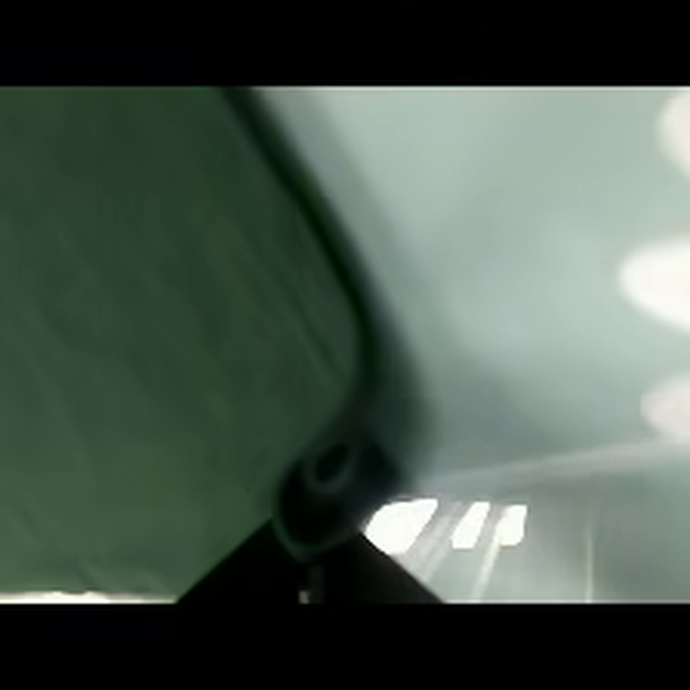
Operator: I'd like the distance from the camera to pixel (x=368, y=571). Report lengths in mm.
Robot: 144mm
